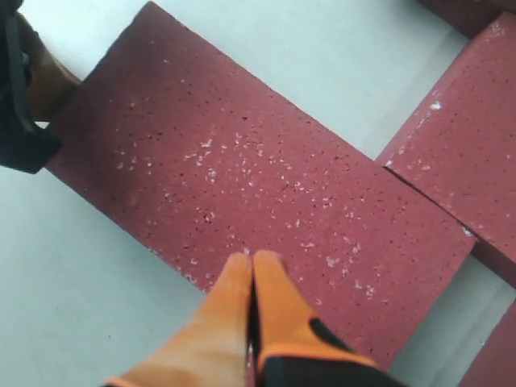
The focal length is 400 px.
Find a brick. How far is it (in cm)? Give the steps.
Position in the image: (183, 148)
Edge pixels: (85, 80), (420, 320)
Size in pixels = √((420 − 85)² + (320 − 80)²) = 412 px
True size ≈ 23.3 cm
Depth = focal length × true size ÷ size in pixels = 400 × 23.3 ÷ 412 = 22.6 cm
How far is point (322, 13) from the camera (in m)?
0.287
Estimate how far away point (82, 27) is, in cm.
29.1
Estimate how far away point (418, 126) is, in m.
0.229
